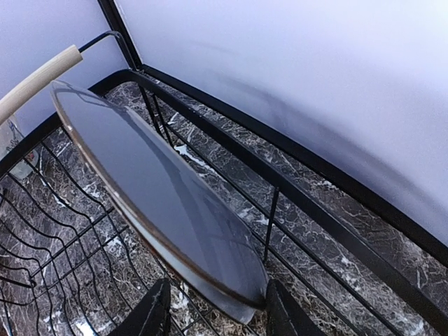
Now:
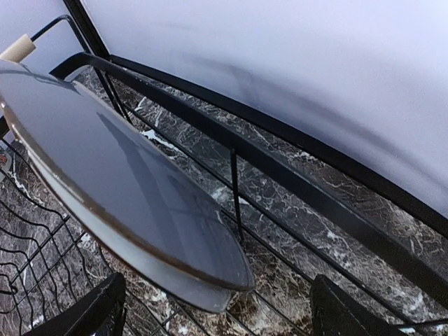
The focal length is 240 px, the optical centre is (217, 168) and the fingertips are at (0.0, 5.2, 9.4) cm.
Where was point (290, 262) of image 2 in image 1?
[308, 283]
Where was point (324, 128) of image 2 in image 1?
[345, 158]
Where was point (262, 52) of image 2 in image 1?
[297, 84]
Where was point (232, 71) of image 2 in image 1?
[267, 98]
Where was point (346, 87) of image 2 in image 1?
[370, 123]
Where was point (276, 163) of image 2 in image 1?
[314, 205]
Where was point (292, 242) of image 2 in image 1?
[309, 264]
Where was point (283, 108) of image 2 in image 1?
[310, 137]
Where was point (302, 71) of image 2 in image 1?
[332, 106]
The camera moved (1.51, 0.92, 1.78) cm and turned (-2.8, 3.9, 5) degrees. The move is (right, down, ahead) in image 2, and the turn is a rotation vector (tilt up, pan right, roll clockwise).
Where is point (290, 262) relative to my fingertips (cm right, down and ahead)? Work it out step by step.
Same point in image 1: (308, 283)
Lens distortion: too large to triangulate
Estimated depth ≈ 19.7 cm
Right of the camera ≈ 6.6 cm
Down from the camera ≈ 8.5 cm
Offset = (right, down, depth) - fingertips = (6.6, 8.5, 19.7) - (0.0, 5.2, 9.4) = (6.6, 3.3, 10.3) cm
Between the fingers? no
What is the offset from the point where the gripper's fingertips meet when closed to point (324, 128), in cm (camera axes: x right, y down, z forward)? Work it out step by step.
Same point in image 1: (345, 158)
Lens distortion: too large to triangulate
Estimated depth ≈ 25.1 cm
Right of the camera ≈ 12.1 cm
Down from the camera ≈ -4.5 cm
Offset = (right, down, depth) - fingertips = (12.1, -4.5, 25.1) - (0.0, 5.2, 9.4) = (12.1, -9.7, 15.7) cm
Between the fingers? no
